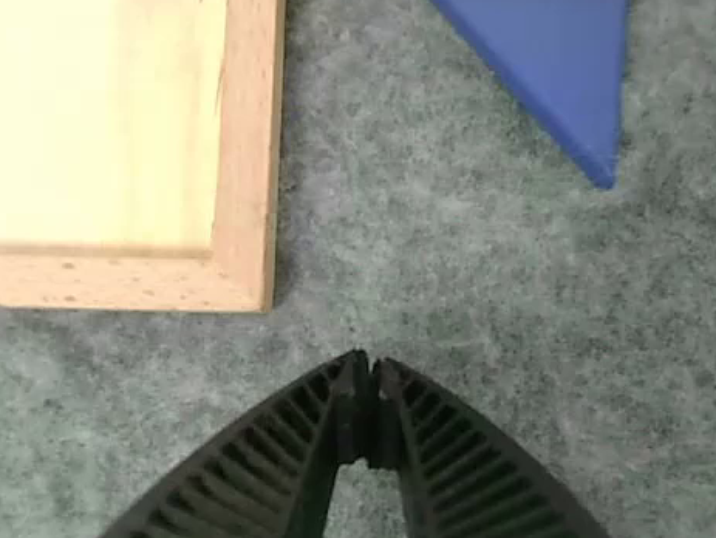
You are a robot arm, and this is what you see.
the spot at pixel x=158, y=84 observed depth = 5.6 inches.
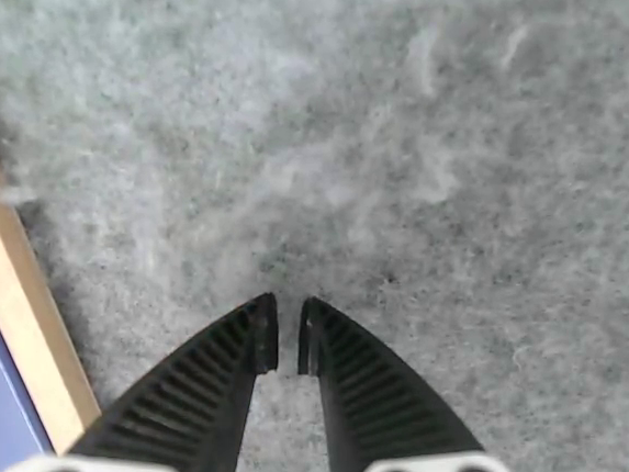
the spot at pixel x=24, y=253 observed depth = 4.7 inches.
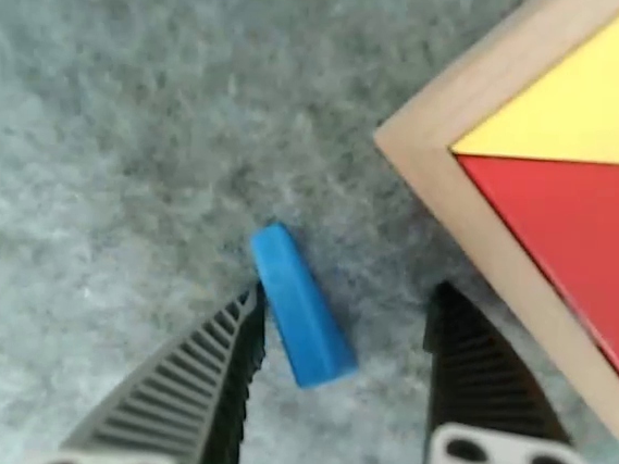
the spot at pixel x=392, y=146 observed depth = 3.7 inches.
